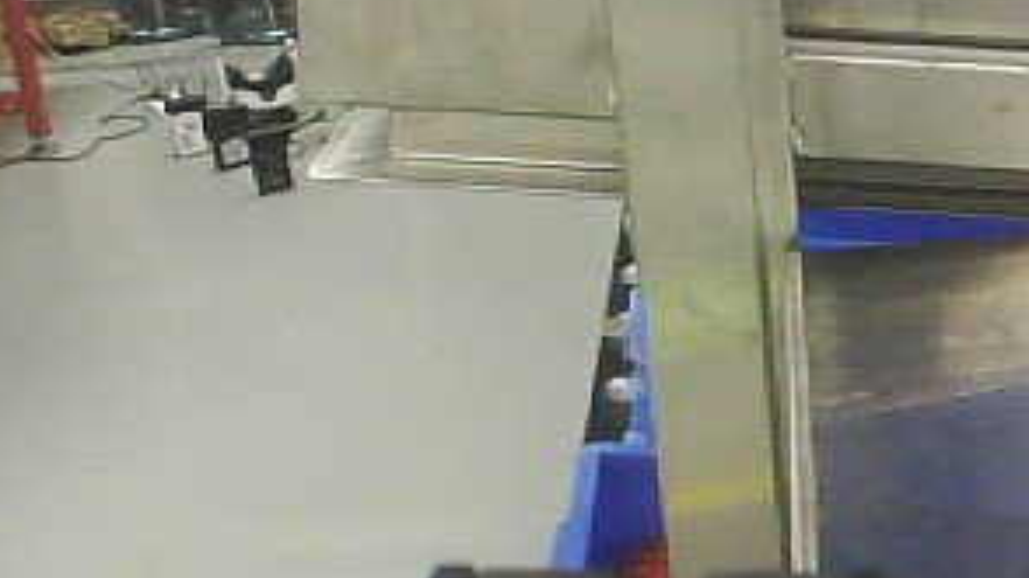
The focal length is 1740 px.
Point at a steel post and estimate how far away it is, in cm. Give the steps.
Position in the image: (694, 54)
Endpoints: (618, 68), (785, 50)
Size in the image = sqrt((785 - 618)**2 + (68 - 50)**2) = 168 px
Actual size ~ 6.0 cm
Depth = focal length * actual size / size in the image = 1740 * 6.0 / 168 = 62.1 cm
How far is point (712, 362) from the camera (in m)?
0.660
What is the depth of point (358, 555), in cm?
197.1
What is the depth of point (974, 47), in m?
0.660
